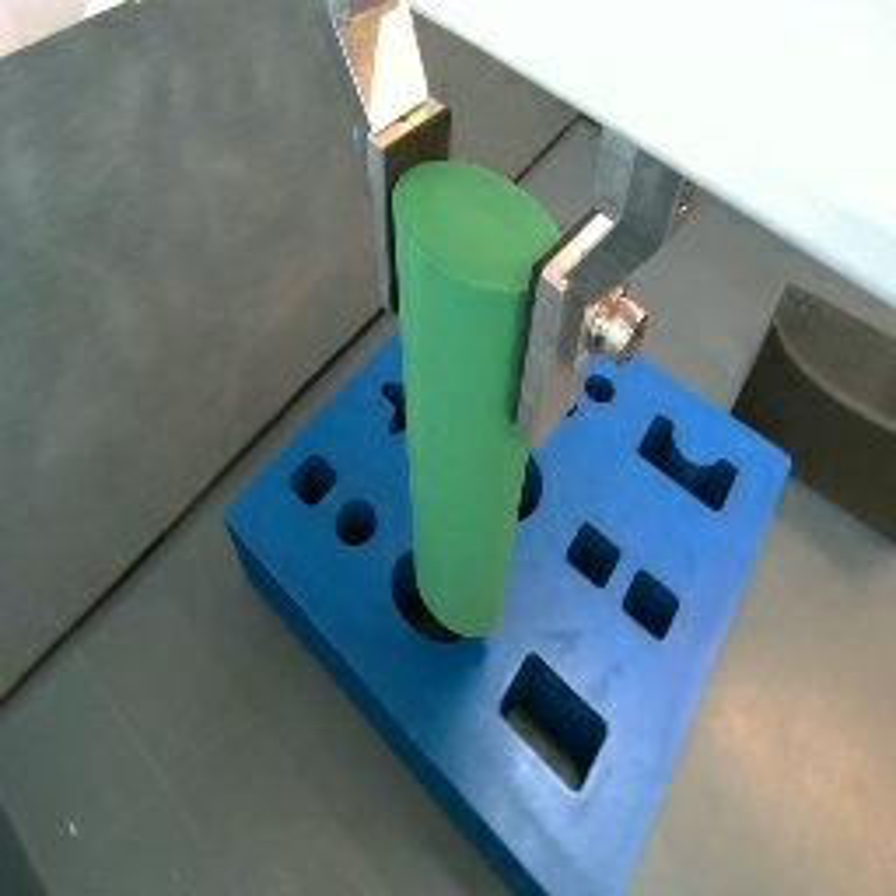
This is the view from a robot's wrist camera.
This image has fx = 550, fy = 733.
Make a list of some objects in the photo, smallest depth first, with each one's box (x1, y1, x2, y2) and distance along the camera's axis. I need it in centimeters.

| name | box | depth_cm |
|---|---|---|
| blue block with holes | [228, 340, 788, 892] | 28.4 |
| dark gray curved block | [735, 287, 896, 539] | 33.0 |

